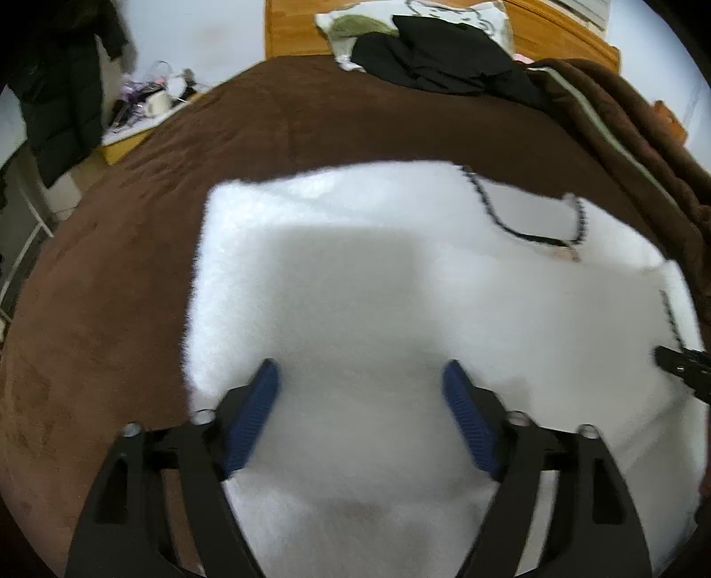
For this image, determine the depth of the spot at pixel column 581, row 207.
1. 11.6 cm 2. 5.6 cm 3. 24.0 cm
3
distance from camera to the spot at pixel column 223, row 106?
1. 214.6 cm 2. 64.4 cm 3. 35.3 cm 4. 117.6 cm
3
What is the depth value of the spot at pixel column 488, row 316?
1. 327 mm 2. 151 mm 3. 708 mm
2
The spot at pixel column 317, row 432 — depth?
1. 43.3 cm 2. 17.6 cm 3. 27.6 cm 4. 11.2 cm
4
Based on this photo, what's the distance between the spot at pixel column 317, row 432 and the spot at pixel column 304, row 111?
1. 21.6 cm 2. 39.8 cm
2
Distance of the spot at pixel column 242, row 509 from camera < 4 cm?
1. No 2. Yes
1
